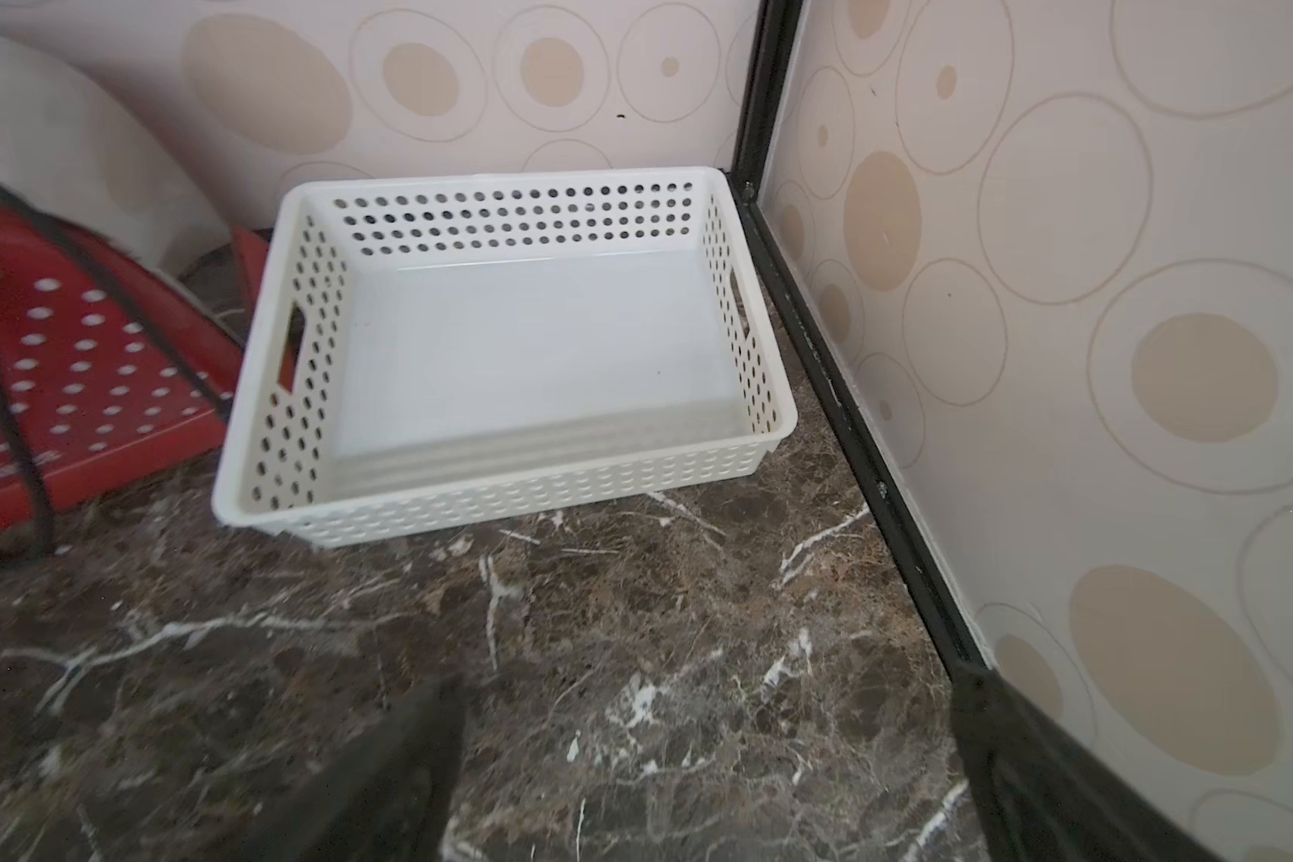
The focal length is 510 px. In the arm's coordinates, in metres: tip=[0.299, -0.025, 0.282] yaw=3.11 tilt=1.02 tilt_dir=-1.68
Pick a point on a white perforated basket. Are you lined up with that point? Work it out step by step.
White perforated basket: at (533, 358)
Where the gripper would land if lowered straight down: (661, 735)
Error right in the image ≈ -0.124 m
Error up in the image ≈ 0.255 m
Image right, in the arm's axes = (cos(yaw), sin(yaw)) = (cos(3.11), sin(3.11)) = (-1.000, 0.032)
Image up, in the arm's axes = (-sin(yaw), cos(yaw)) = (-0.032, -1.000)
Move = error right × image right + error up × image up = -0.124 × (-1.000, 0.032) + 0.255 × (-0.032, -1.000) = (0.116, -0.259) m
Goal = tip + move = (0.299, -0.025) + (0.116, -0.259) = (0.415, -0.284) m
Distance to move = √(0.116² + (-0.259)²) = 0.284 m
Lined up (within 0.02 m)? 0.284 ≥ 0.02, so no
